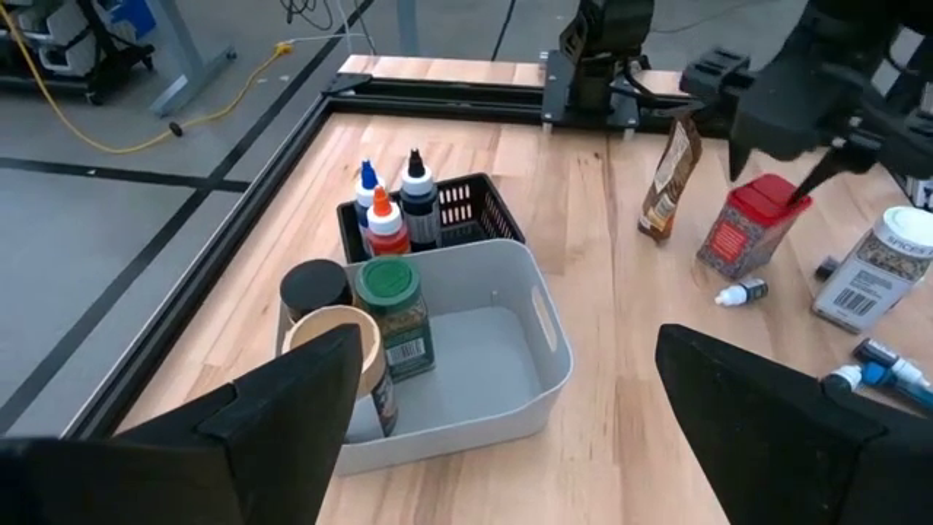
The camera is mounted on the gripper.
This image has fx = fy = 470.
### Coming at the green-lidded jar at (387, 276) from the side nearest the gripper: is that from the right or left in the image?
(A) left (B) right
B

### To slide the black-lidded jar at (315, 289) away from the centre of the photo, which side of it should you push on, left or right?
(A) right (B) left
A

